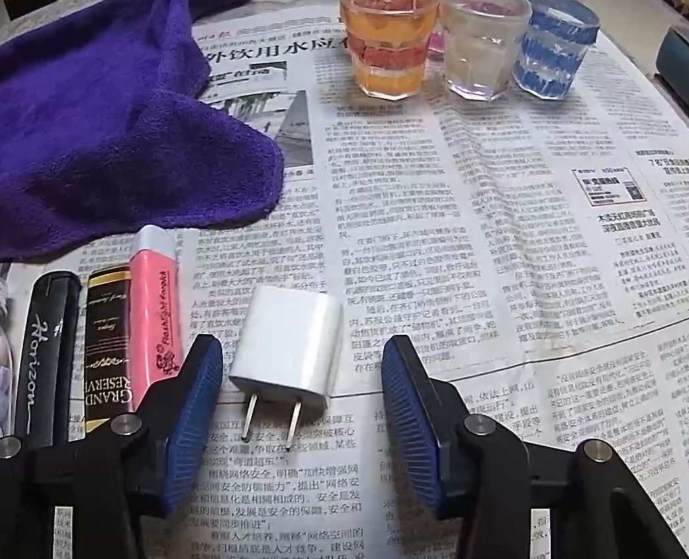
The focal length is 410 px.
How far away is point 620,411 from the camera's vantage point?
0.117 m

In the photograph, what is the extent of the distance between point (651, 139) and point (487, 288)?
162 millimetres

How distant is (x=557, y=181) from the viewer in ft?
0.549

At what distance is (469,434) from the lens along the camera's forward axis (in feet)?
0.255

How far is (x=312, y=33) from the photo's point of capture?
23.7cm

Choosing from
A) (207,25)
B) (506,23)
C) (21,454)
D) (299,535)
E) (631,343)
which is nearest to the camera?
(21,454)

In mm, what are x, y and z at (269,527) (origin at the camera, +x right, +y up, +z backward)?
(-20, -73, -104)

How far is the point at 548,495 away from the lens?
6.9 centimetres

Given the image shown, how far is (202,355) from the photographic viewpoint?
0.343 ft

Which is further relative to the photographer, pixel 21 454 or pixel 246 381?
pixel 246 381

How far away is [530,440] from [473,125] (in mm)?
145

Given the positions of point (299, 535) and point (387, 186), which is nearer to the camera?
point (299, 535)

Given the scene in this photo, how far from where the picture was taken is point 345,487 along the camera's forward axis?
4.36 inches

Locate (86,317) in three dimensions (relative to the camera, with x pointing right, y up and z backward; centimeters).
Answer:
(-9.1, -1.6, -12.7)

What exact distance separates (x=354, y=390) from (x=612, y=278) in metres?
0.111

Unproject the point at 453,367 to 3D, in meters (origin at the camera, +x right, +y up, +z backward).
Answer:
(0.035, -0.028, -0.128)

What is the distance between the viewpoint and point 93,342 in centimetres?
12.2

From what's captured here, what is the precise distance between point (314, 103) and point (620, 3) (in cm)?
216.0

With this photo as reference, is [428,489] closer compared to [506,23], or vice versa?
[428,489]

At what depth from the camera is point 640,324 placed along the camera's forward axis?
132 millimetres

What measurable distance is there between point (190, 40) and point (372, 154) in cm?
12.0

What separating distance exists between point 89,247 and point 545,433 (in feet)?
0.619

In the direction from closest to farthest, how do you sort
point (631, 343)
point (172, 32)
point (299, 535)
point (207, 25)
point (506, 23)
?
point (299, 535) < point (631, 343) < point (506, 23) < point (172, 32) < point (207, 25)
